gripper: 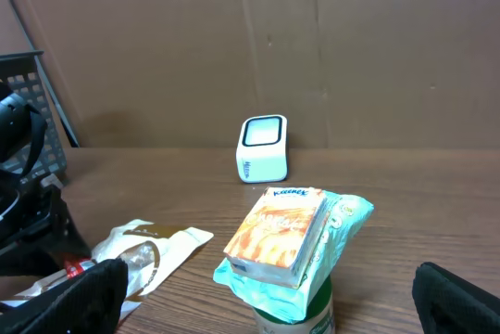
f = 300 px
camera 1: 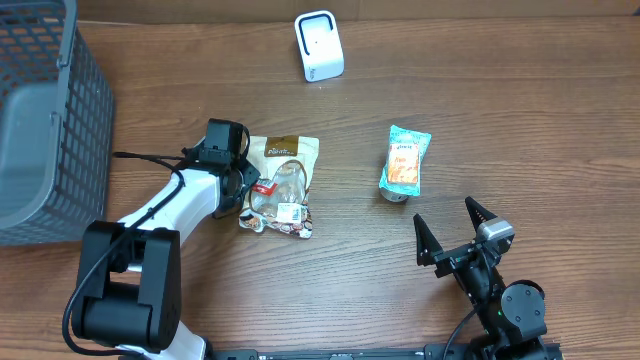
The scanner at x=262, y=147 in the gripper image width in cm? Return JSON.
{"value_cm": 9.2}

